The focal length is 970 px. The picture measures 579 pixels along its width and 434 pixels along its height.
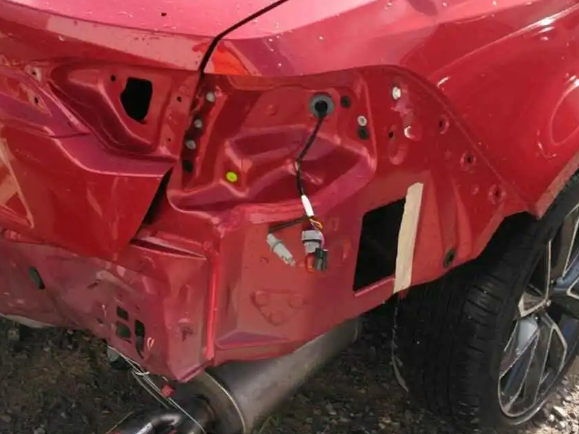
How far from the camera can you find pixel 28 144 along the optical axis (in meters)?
1.75

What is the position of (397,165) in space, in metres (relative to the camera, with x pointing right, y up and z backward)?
(0.20, 0.10, -1.83)

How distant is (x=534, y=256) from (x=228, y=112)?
1024 millimetres

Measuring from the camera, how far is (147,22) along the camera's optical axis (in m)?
1.63

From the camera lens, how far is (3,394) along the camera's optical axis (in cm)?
272

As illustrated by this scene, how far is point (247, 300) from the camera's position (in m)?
1.79

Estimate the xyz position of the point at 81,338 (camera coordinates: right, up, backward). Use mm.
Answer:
(-605, -348, -2899)

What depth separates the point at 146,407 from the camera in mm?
2272

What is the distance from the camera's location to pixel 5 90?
5.80ft

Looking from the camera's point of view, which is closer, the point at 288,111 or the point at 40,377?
the point at 288,111

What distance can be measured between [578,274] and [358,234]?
3.64 feet

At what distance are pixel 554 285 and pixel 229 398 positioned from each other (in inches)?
39.9

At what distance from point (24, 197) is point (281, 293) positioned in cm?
50

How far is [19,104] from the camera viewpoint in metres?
1.76

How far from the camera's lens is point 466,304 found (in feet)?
7.67

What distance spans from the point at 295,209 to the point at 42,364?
1.36 meters

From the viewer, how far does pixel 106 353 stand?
2.75 metres

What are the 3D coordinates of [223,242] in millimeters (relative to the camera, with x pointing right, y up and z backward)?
(-115, -42, -1708)

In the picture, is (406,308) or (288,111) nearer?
(288,111)

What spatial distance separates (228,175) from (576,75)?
0.97 m
